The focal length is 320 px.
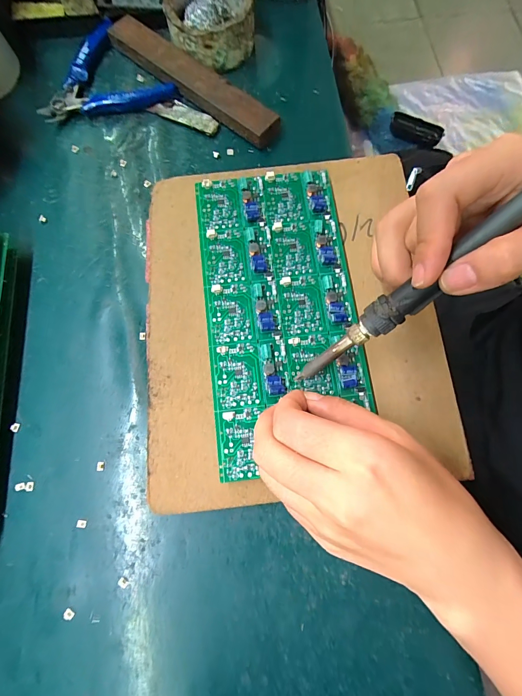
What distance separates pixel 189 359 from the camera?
23.2 cm

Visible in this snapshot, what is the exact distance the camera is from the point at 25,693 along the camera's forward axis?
0.648 ft

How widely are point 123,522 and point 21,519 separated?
71mm

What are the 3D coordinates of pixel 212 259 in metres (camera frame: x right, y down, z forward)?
(-0.037, -0.067, 0.238)

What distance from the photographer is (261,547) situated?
0.217 meters

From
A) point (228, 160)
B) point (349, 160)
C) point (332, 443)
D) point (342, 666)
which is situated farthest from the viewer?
point (228, 160)

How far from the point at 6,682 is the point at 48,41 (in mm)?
555

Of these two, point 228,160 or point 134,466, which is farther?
point 228,160

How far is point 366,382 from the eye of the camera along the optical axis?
0.216 meters

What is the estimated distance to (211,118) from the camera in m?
0.301

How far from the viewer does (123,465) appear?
231 millimetres

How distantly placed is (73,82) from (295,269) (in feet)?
0.993

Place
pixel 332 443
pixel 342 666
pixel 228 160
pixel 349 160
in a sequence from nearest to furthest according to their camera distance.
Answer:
1. pixel 332 443
2. pixel 342 666
3. pixel 349 160
4. pixel 228 160

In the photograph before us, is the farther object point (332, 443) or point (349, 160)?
point (349, 160)

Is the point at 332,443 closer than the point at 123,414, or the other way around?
the point at 332,443

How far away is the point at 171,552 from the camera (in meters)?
0.217

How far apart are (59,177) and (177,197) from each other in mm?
123

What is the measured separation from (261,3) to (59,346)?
42.0 centimetres

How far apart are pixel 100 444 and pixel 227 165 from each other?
0.869 ft

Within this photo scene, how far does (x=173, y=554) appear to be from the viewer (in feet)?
0.710

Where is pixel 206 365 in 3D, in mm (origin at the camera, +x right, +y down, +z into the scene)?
(-39, 13, 231)

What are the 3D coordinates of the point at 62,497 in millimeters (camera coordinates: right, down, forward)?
(-140, 106, 226)

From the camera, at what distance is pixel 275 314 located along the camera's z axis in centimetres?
22.8
